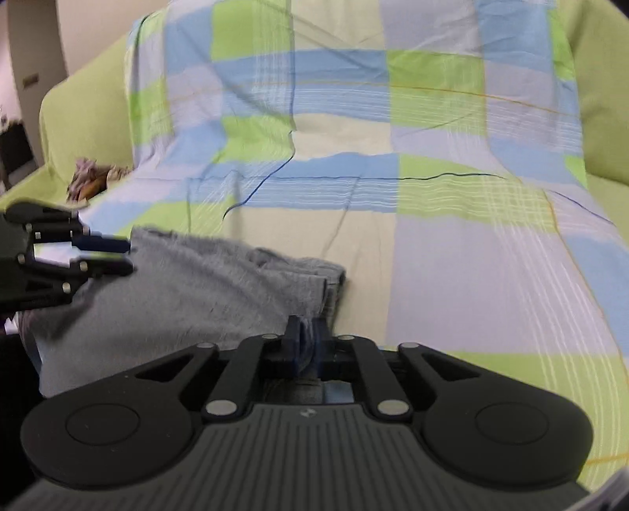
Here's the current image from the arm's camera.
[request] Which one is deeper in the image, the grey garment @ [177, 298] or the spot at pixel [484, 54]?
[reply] spot at pixel [484, 54]
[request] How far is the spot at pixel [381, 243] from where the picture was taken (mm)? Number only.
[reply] 235
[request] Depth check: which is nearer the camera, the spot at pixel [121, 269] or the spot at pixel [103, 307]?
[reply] spot at pixel [103, 307]
